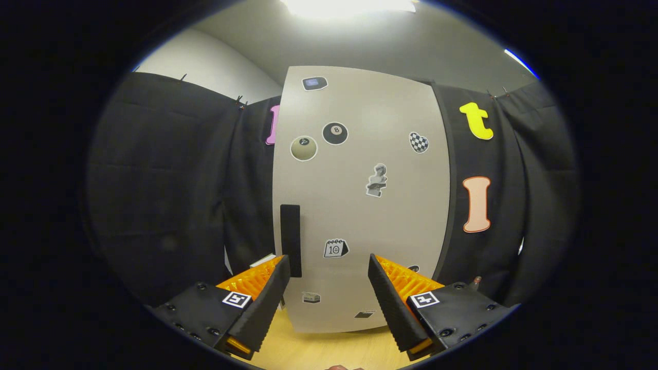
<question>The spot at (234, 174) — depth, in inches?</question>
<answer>32.0</answer>
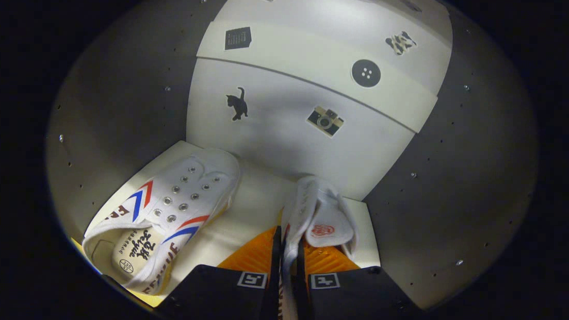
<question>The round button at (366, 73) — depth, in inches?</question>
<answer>6.3</answer>
